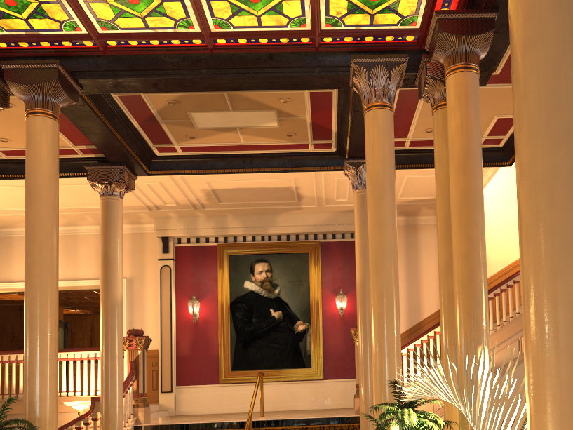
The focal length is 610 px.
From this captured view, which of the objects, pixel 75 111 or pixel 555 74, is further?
pixel 75 111

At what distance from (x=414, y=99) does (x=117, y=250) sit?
536 cm

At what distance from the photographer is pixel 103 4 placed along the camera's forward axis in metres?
7.24

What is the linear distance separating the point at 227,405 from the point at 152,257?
420 centimetres

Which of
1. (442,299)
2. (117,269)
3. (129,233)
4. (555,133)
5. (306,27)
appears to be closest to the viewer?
(555,133)

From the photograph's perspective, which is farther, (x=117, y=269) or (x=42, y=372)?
(x=117, y=269)

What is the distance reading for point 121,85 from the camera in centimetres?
828

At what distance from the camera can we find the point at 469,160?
6.39 meters

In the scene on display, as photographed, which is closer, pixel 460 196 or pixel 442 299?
pixel 460 196

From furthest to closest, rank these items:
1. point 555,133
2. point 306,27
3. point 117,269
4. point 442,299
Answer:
point 117,269 → point 306,27 → point 442,299 → point 555,133

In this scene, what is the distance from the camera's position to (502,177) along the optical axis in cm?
1582

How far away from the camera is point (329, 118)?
987 centimetres

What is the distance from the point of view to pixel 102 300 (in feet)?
34.1

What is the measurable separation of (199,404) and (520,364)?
7699 mm

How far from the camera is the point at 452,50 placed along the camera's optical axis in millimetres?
6750

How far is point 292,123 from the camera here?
10.0 meters

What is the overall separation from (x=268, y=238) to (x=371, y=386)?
658 cm

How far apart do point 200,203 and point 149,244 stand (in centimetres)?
240

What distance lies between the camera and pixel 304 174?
12.6 metres

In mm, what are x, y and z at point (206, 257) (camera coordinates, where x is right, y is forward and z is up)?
(-1965, 15535, -1062)

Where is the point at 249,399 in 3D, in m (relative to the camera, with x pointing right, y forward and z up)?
(-0.89, 14.47, -4.43)

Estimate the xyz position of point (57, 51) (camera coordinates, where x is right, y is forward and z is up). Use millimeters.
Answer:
(-2682, 8082, 1837)

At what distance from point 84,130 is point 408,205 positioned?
778 centimetres
